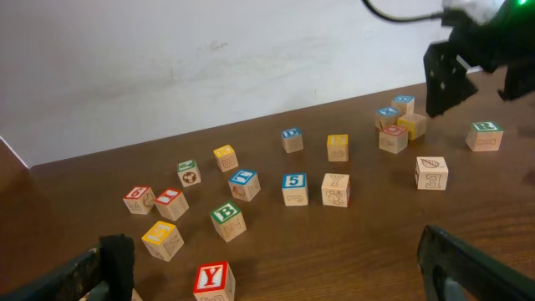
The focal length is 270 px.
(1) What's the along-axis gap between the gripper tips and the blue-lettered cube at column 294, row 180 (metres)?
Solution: 0.229
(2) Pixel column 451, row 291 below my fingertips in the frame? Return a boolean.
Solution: True
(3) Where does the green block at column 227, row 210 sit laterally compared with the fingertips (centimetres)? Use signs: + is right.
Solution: -4.8
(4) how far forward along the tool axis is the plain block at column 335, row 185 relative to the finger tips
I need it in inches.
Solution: 8.1
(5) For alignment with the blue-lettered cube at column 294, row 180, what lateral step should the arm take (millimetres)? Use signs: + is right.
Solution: 35
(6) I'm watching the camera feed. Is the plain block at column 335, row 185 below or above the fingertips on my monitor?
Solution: Above
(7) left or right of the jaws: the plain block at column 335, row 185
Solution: right
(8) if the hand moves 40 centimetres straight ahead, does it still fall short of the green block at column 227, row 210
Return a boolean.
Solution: False
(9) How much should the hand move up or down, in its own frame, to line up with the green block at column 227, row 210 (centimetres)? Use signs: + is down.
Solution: 13.5
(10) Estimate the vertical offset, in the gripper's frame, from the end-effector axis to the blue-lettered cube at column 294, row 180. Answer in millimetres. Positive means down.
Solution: 116
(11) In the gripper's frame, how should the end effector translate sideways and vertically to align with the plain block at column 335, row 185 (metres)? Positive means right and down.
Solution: 0.082, 0.109
